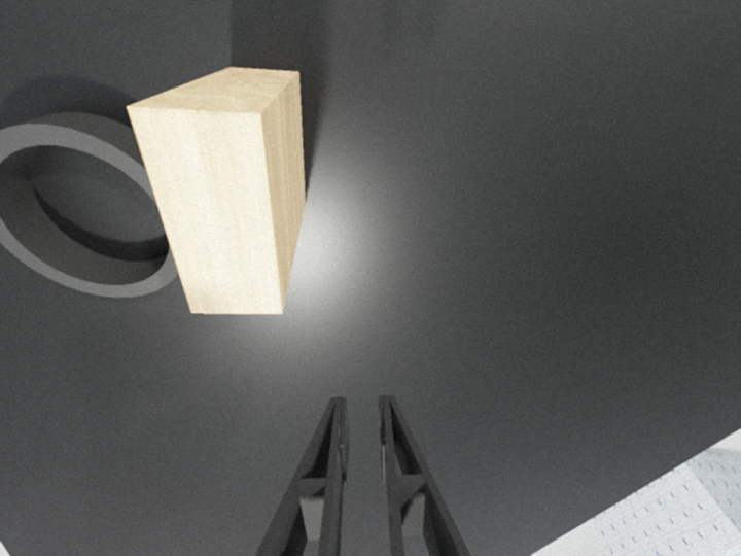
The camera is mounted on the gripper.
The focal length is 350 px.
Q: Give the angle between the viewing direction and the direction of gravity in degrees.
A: 36
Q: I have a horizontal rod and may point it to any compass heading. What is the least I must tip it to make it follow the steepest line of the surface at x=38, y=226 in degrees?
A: 90
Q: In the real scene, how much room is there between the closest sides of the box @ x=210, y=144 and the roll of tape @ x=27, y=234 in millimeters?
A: 28
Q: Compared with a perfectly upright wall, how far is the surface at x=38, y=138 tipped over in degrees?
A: 90
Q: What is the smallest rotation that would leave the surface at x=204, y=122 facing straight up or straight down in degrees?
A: 0
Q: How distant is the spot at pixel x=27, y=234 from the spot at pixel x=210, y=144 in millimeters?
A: 167
